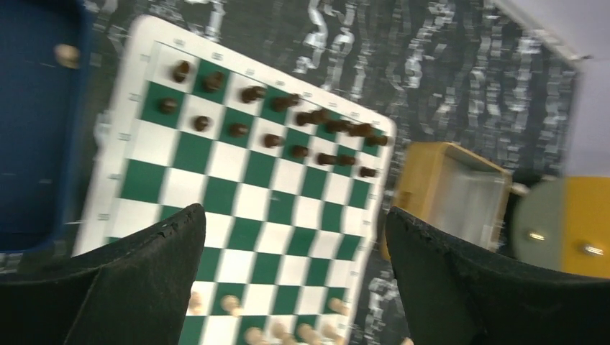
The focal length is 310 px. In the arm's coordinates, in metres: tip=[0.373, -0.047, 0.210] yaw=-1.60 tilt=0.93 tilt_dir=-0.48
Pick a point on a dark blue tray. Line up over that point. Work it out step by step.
Dark blue tray: at (41, 23)
Where the gripper would land: (201, 180)
Gap right in the image ≈ -0.122 m
Gap up in the image ≈ 0.128 m
Image right, in the arm's axes = (cos(yaw), sin(yaw)) = (cos(-1.60), sin(-1.60)) = (-0.029, -1.000)
Image up, in the arm's axes = (-sin(yaw), cos(yaw)) = (1.000, -0.029)
Move = gap right × image right + gap up × image up = -0.122 × (-0.029, -1.000) + 0.128 × (1.000, -0.029) = (0.132, 0.118) m
Goal = tip + move = (0.373, -0.047) + (0.132, 0.118) = (0.505, 0.071) m
Distance to move = √(0.132² + 0.118²) = 0.177 m
Lined up to begin with (within 0.02 m)? 0.177 ≥ 0.02, so no
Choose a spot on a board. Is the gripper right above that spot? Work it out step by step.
Board: at (290, 206)
Where the gripper would land: (201, 180)
Gap right in the image ≈ 0.103 m
Gap up in the image ≈ -0.035 m
Image right, in the arm's axes = (cos(yaw), sin(yaw)) = (cos(-1.60), sin(-1.60)) = (-0.029, -1.000)
Image up, in the arm's axes = (-sin(yaw), cos(yaw)) = (1.000, -0.029)
Move = gap right × image right + gap up × image up = 0.103 × (-0.029, -1.000) + (-0.035) × (1.000, -0.029) = (-0.038, -0.102) m
Goal = tip + move = (0.373, -0.047) + (-0.038, -0.102) = (0.335, -0.149) m
Distance to move = √((-0.038)² + (-0.102)²) = 0.109 m
Lined up (within 0.02 m)? 0.109 ≥ 0.02, so no
